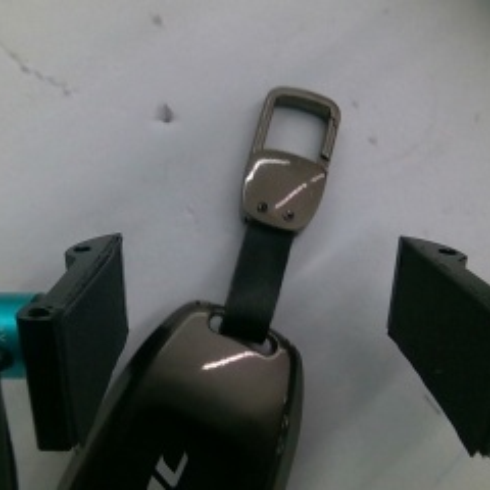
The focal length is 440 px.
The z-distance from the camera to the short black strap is 10.8 centimetres.
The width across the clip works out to 2.0 centimetres.
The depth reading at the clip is 12.6 centimetres.
